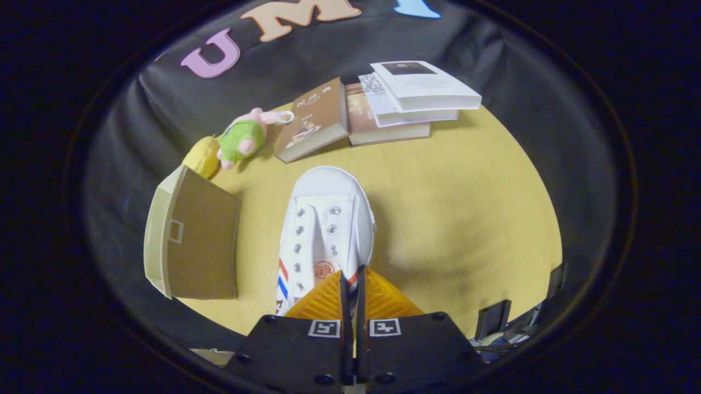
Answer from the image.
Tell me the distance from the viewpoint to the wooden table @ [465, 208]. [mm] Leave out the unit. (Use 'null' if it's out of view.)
253
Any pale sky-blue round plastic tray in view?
Nope
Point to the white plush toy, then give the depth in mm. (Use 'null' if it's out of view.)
null
